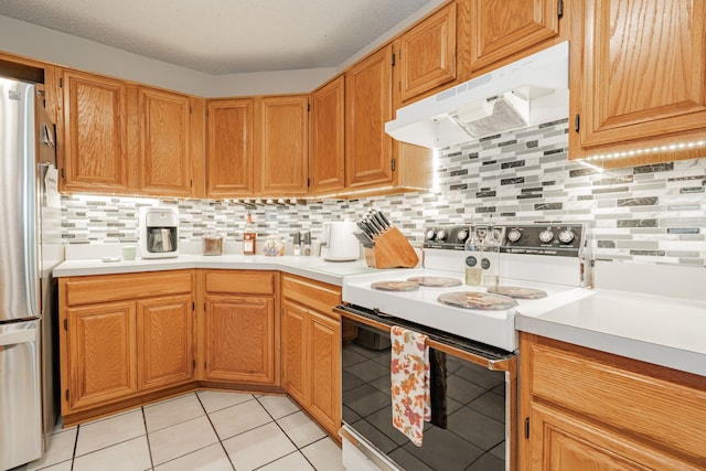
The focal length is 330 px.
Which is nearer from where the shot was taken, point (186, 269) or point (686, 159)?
point (686, 159)

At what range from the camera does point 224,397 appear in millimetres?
2211

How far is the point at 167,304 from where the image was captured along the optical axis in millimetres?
2166

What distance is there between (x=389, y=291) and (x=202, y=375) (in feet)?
5.52

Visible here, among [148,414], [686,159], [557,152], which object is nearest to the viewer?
[686,159]

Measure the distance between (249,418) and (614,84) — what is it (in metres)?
2.28

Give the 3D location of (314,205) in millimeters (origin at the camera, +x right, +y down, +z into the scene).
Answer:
(-324, -254, 2848)

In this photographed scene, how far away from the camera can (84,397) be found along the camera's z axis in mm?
1904

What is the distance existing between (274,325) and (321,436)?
0.71 metres

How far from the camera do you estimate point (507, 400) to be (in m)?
0.94

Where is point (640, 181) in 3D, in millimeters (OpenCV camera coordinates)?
(1048, -197, 1220)

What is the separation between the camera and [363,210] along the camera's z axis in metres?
2.49

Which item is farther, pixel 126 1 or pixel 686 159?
pixel 126 1

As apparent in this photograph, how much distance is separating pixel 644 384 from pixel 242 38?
9.24ft

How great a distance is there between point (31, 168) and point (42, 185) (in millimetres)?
137

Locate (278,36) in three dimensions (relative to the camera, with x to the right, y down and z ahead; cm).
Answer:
(-54, -143, 241)

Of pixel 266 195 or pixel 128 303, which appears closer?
pixel 128 303

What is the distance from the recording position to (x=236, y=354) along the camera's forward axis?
2.24 meters

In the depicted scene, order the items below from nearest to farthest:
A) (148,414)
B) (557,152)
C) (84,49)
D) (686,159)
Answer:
(686,159) → (557,152) → (148,414) → (84,49)

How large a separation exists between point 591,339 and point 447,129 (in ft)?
4.03

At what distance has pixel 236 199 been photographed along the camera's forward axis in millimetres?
2670

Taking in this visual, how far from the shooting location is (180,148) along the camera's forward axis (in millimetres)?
2551

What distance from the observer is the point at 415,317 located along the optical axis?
116cm
